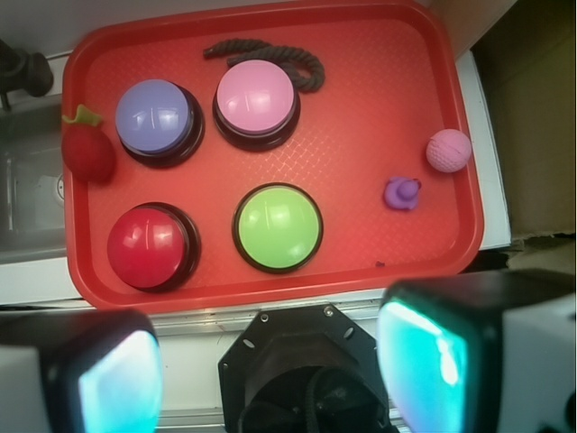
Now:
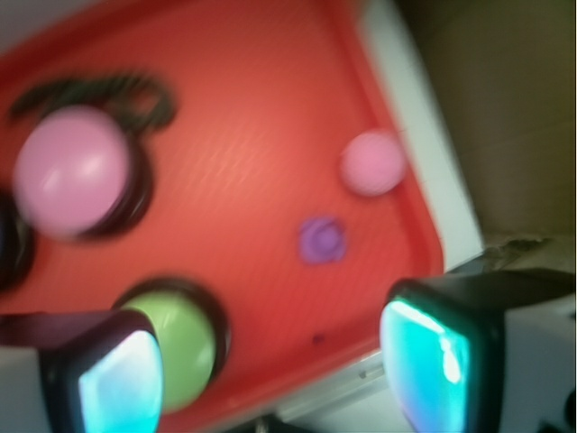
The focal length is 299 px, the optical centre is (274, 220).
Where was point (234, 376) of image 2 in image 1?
[312, 274]
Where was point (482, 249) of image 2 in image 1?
[510, 241]
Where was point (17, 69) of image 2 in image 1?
[221, 26]
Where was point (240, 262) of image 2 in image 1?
[338, 194]
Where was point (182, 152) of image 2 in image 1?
[319, 111]
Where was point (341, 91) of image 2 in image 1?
[434, 102]
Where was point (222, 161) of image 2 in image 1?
[344, 124]
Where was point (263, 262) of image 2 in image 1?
[354, 198]
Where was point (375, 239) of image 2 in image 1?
[436, 206]
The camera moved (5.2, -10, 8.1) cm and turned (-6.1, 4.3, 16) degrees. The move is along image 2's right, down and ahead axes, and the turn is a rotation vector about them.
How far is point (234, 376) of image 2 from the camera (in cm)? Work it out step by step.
Same point in image 1: (312, 274)
Lens distortion: small
With the camera's turn undone = (312, 274) rotated by (6.1, -4.3, -16) degrees = (298, 233)
Disparity in y = 233 - 376 = -143 px
Pixels from centre = 233 - 220 = 13 px
Depth = (focal length * move down - pixels from centre * move ahead) / disparity = (299 * (-10) - 13 * 8.1) / (-143) = (-2990 - 105.3) / (-143) = -3095.3 / (-143) = 21.6 cm
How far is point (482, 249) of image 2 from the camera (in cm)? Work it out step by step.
Same point in image 1: (510, 241)
Lens distortion: too large to triangulate
Estimated depth ~ 22.9 cm
